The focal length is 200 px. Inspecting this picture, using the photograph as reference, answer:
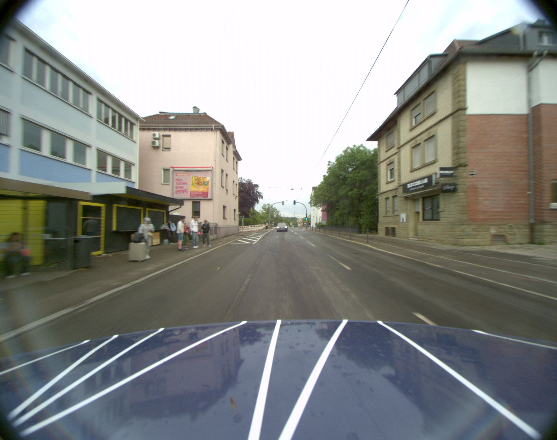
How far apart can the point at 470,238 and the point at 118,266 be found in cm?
1701

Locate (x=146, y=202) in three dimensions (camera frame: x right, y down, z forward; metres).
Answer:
(-7.35, -1.08, 10.82)

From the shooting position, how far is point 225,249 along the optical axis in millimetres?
12352

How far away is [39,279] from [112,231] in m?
3.71

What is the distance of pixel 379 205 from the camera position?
68.7 ft

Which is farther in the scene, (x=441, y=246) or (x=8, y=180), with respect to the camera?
(x=441, y=246)

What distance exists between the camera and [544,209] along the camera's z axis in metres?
10.5

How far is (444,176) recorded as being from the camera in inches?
438

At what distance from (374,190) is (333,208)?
41.3 ft

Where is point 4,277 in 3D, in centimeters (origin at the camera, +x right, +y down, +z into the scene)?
(-708, 144, 504)

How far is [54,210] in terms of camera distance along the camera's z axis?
6.76 metres

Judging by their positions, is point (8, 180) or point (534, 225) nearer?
point (8, 180)

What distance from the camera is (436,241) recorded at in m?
12.7

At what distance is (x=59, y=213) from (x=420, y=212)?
64.2 feet

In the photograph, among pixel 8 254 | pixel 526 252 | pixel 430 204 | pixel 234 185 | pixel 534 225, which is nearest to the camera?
pixel 8 254

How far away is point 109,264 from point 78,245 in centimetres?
173

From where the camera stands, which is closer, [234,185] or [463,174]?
[463,174]

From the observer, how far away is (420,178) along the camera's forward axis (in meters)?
14.0

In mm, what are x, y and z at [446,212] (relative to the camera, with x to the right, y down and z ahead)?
(10212, -617, 11986)

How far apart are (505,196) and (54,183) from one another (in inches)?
964

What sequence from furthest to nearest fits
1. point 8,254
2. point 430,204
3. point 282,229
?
point 282,229 > point 430,204 > point 8,254

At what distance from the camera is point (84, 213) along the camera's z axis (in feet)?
28.1

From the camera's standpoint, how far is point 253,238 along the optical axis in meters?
19.1
